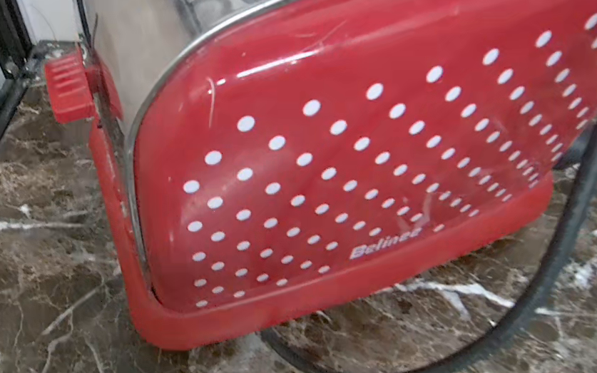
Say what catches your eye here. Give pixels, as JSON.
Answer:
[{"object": "black cord", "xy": [585, 183]}]

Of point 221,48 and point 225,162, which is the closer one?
point 221,48

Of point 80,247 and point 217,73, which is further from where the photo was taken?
point 80,247

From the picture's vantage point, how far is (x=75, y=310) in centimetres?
28.1

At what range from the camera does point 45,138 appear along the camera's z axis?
357 mm

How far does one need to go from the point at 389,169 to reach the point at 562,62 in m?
0.078

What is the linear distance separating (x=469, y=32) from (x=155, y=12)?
0.361ft

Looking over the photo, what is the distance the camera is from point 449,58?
0.185 meters

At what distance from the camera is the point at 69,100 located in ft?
0.648

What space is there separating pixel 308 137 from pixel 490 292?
0.661ft

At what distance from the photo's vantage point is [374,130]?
7.64 inches

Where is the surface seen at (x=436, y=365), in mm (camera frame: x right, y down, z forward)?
(57, 73, 235)

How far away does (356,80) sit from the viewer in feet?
0.563

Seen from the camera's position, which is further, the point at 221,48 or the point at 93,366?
the point at 93,366

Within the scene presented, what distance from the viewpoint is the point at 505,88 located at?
21.5 cm

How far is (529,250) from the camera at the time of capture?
0.353 metres

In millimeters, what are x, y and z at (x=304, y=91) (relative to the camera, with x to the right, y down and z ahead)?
(1, -30, 164)

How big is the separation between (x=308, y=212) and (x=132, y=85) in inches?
3.66
